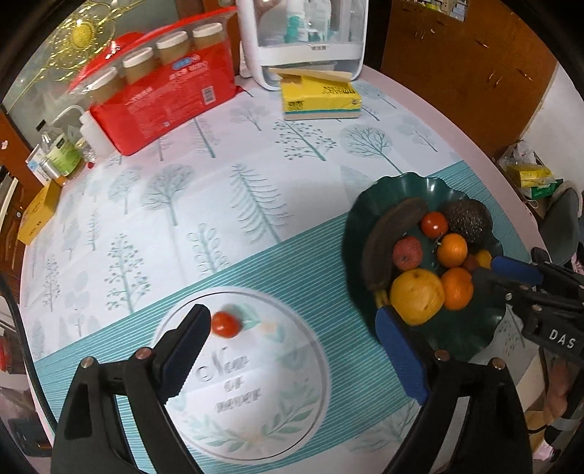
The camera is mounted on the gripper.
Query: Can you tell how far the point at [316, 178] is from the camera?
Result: approximately 28.7 centimetres
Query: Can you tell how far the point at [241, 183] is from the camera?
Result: approximately 28.9 centimetres
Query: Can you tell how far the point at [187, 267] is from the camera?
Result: approximately 24.2 centimetres
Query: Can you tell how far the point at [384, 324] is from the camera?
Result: approximately 9.7 centimetres
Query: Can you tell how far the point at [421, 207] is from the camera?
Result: approximately 23.1 centimetres
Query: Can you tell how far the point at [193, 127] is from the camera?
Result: approximately 35.8 centimetres
